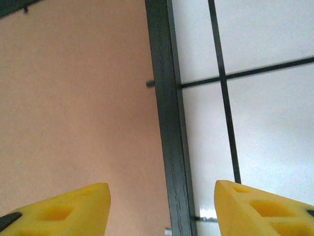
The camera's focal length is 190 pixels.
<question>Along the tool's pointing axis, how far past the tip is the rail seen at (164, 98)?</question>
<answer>Approx. 0.060 metres.</answer>
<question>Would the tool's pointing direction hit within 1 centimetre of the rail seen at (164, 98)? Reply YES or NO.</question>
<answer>NO.</answer>
